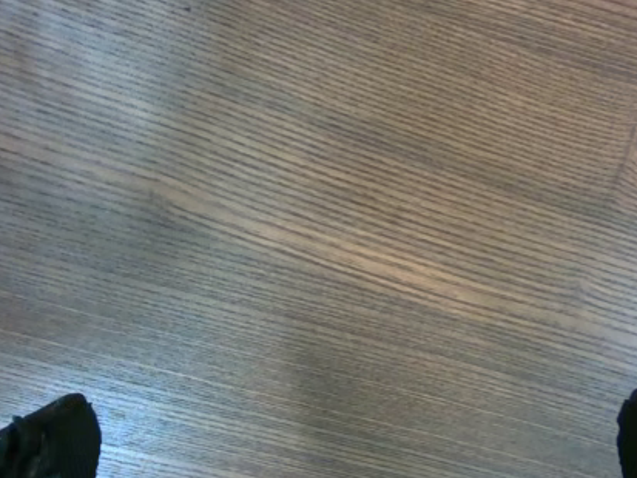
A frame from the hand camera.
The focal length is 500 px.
Judging by eye, the point at 395,426 is 8in from the camera.
The 3D distance between the point at 110,20 and the point at 395,426 comes to 7in.
The real-world distance between the point at 421,127 and the point at 557,458 is approximately 6in.
In this image, the depth of the point at 167,475 is roughly 8in.
